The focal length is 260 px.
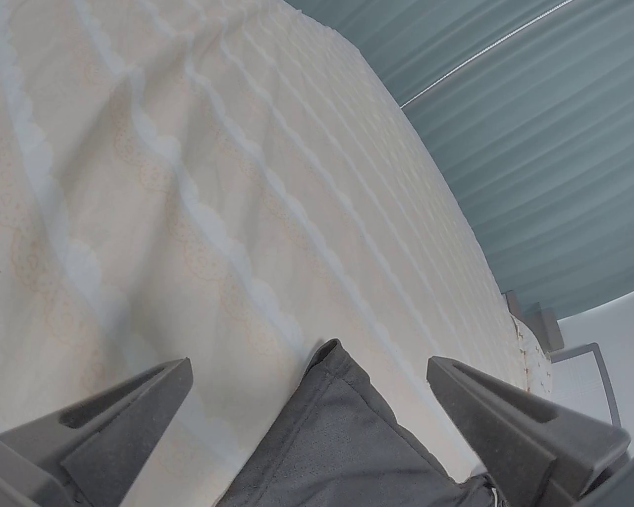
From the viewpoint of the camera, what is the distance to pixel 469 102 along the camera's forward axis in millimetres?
1050

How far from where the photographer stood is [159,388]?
0.233 ft

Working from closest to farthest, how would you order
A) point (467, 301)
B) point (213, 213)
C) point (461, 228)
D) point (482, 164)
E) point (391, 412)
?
point (213, 213) → point (391, 412) → point (467, 301) → point (461, 228) → point (482, 164)

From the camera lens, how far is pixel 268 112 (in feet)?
0.779

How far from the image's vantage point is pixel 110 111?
112 mm

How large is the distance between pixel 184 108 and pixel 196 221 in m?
0.092

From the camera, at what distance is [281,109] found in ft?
0.842

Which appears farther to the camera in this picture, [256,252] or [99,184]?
[256,252]

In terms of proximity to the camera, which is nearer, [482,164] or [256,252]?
[256,252]

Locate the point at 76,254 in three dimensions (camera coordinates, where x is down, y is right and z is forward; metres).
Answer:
(0.002, -0.106, 0.087)

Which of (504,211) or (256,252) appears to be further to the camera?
(504,211)

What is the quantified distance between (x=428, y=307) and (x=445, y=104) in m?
1.232

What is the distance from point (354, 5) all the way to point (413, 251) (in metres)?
1.451

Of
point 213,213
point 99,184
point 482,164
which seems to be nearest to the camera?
point 99,184

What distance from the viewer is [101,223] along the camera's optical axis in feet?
0.325

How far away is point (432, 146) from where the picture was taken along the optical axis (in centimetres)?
124.4

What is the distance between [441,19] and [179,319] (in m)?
1.555

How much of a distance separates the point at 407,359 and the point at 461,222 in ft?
2.520

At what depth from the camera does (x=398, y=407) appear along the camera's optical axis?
217 millimetres

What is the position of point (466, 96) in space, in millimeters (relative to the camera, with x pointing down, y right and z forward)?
(-770, 755, 1043)

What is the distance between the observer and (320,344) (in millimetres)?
179

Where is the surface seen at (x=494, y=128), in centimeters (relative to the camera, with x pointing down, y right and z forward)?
(-61.6, 90.6, 106.4)

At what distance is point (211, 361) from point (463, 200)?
1529 mm
